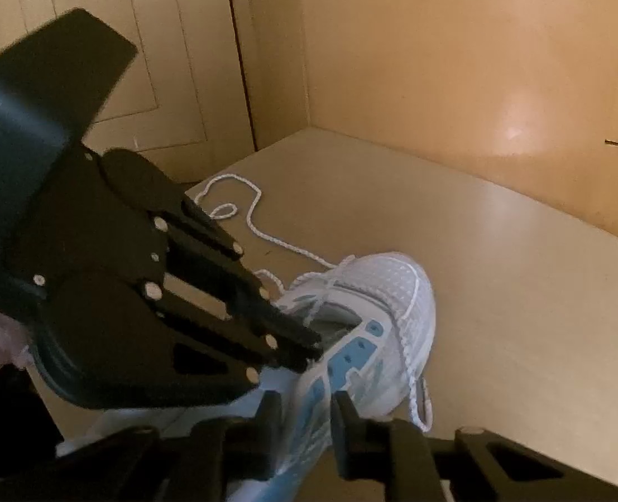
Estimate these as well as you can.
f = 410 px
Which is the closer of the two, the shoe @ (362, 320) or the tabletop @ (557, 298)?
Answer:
the shoe
